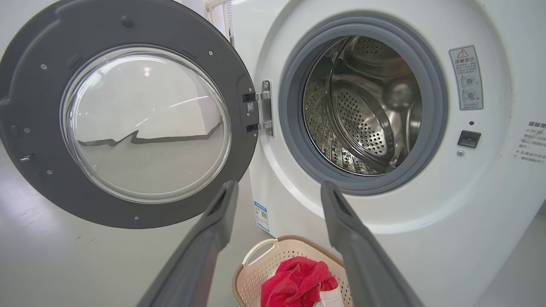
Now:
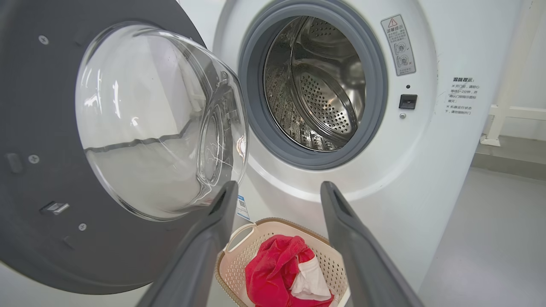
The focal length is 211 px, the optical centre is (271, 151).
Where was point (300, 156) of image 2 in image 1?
[333, 177]
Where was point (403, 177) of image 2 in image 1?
[452, 219]
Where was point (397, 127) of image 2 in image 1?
[452, 164]
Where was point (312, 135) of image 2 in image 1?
[343, 153]
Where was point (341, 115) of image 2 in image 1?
[377, 136]
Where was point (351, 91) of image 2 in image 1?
[392, 113]
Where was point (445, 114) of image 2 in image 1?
[513, 160]
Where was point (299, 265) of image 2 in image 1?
[321, 293]
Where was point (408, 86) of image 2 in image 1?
[471, 122]
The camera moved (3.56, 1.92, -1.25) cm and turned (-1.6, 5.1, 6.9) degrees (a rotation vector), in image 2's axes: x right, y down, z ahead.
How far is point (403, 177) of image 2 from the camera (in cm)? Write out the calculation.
In image 1: (452, 219)
Lens distortion: too large to triangulate
Depth by eye ≈ 35.3 cm
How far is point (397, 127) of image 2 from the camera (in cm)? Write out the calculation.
In image 1: (452, 164)
Lens distortion: too large to triangulate
Depth by eye ≈ 34.4 cm
